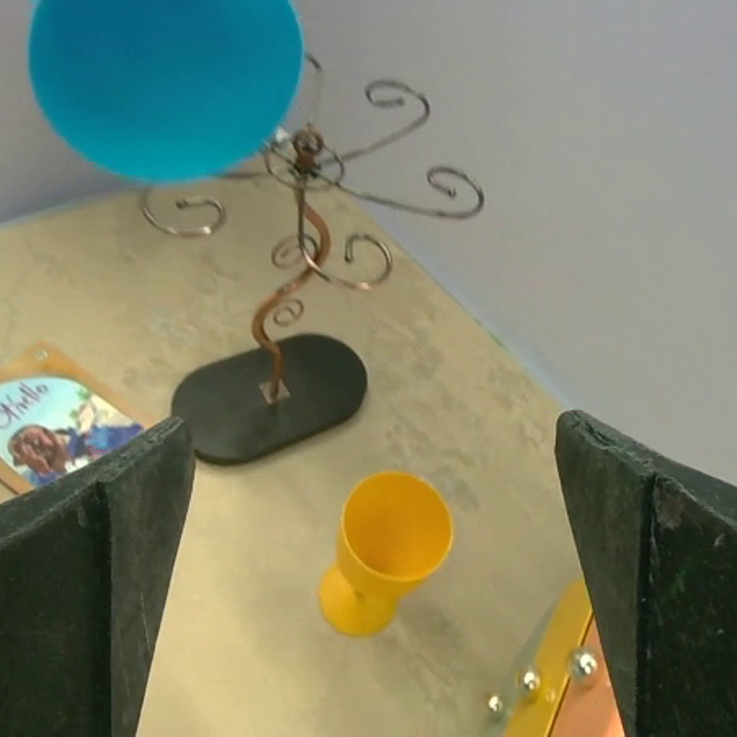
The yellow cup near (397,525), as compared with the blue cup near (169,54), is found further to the right in the image.
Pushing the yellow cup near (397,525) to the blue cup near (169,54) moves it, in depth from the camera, closer
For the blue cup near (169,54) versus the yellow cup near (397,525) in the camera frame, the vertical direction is up.
